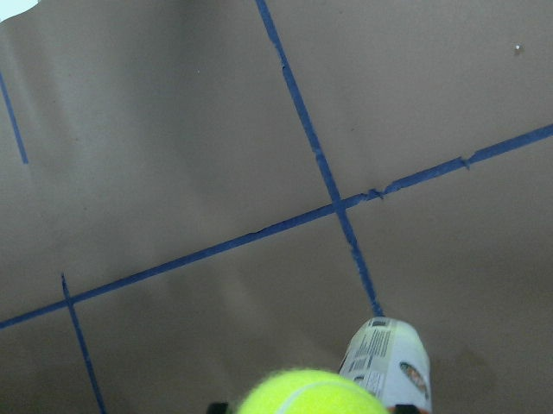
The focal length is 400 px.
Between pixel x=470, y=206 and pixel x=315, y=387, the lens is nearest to pixel x=315, y=387.
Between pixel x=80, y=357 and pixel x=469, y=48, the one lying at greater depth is pixel x=80, y=357.
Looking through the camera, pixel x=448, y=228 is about 38.2 cm away.
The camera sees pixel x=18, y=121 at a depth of 56.3 cm.
